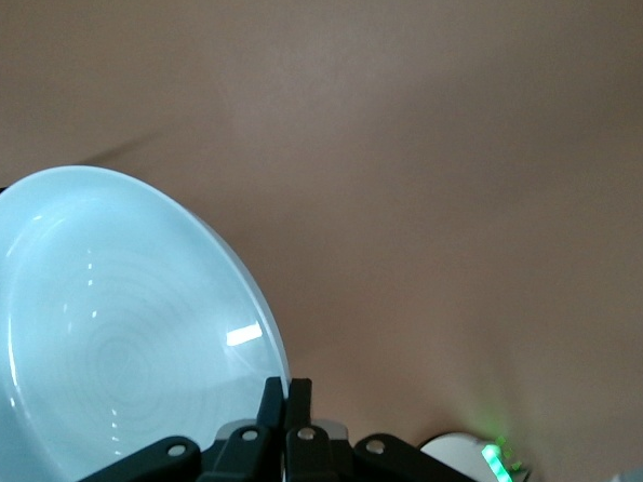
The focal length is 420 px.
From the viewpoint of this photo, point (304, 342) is 649 millimetres away.
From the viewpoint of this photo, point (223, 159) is 571 millimetres away.
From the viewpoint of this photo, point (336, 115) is 575 millimetres away.
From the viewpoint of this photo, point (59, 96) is 529 millimetres away.
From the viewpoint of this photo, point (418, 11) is 557 millimetres away.
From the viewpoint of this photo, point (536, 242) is 656 millimetres away.
